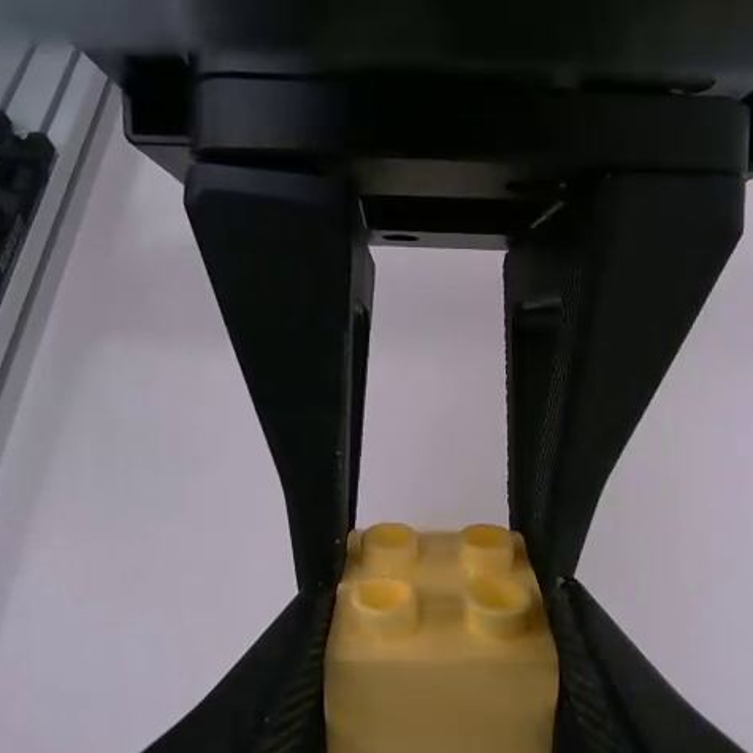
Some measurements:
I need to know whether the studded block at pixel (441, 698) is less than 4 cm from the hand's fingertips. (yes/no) yes
